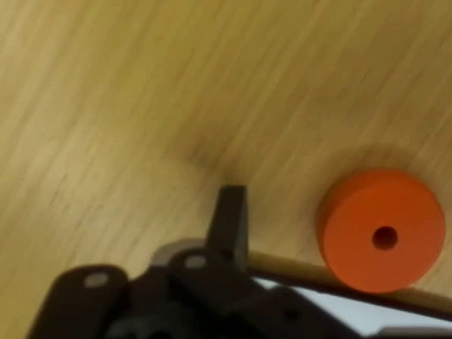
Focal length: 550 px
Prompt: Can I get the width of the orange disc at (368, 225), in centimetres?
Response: around 3.7 centimetres

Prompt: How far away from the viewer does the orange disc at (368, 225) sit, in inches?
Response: around 6.2 inches

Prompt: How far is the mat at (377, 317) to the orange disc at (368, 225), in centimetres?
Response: around 3.4 centimetres

